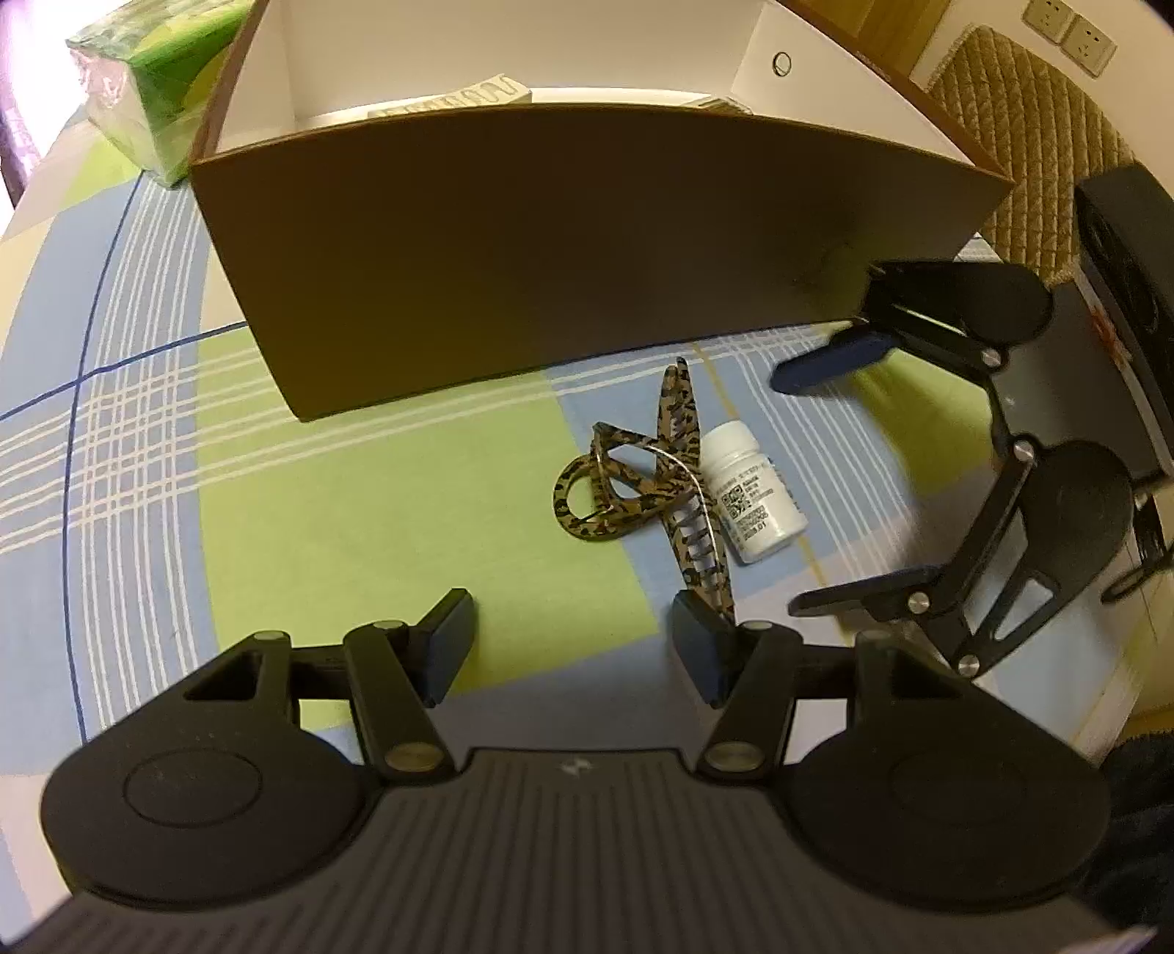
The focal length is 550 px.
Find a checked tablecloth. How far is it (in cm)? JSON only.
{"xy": [329, 529], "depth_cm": 17.5}
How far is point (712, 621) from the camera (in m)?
0.118
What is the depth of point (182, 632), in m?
0.148
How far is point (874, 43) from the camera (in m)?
0.611
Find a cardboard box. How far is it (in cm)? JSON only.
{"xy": [574, 250], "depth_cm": 16.0}
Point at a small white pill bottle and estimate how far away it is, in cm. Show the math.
Location: (752, 494)
Edge pixels: (707, 432), (778, 549)
Apparent size = √((778 − 707)² + (549 − 432)²) = 137 px
True size ≈ 4.8 cm
Depth = focal length × true size / apparent size = 550 × 4.8 / 137 = 19.3 cm
